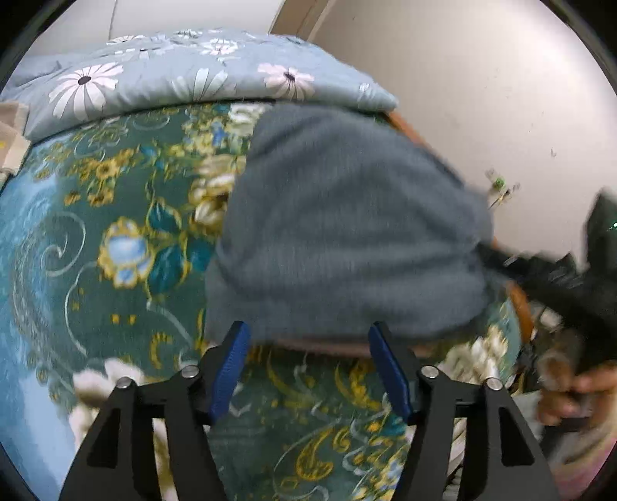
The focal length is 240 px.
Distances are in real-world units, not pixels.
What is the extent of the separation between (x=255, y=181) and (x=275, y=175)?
12 mm

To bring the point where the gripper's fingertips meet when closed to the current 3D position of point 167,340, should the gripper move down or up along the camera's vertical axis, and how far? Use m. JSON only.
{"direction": "down", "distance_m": 0.032}

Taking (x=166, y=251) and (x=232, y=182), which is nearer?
(x=166, y=251)

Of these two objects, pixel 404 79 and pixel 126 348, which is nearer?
pixel 126 348

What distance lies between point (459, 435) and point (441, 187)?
1.124 ft

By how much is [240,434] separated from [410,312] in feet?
0.565

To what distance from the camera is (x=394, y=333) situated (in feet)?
0.462

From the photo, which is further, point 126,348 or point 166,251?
point 166,251

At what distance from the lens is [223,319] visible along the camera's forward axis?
0.117m

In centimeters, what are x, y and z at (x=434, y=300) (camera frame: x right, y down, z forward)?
(8.5, 2.4, 14.2)

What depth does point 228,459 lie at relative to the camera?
14.7 cm

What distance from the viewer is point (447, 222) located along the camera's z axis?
16.9 centimetres

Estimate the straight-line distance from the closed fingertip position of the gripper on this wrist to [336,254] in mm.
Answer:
45

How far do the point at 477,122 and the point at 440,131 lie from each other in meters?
0.294

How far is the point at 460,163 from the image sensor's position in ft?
4.022

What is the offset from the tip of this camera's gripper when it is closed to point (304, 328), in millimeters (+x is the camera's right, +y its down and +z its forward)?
(-1, 1, -2)

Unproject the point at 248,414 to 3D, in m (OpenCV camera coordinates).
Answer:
(-0.051, 0.131, 0.174)

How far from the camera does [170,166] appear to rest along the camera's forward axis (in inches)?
10.32

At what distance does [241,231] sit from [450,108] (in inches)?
68.62

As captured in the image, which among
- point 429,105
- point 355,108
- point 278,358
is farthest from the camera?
point 429,105

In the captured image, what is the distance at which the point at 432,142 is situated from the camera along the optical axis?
4.371 feet

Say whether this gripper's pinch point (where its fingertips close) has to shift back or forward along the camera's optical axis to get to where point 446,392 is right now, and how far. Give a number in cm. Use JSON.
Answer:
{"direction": "back", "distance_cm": 7.2}

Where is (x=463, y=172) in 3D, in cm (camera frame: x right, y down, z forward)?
(103.4, -61.4, 122.9)

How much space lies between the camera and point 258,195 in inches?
4.99

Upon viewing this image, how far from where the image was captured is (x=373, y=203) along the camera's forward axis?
146mm

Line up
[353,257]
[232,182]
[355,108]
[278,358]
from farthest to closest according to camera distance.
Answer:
[355,108] > [232,182] > [278,358] > [353,257]

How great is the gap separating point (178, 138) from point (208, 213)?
0.167 meters
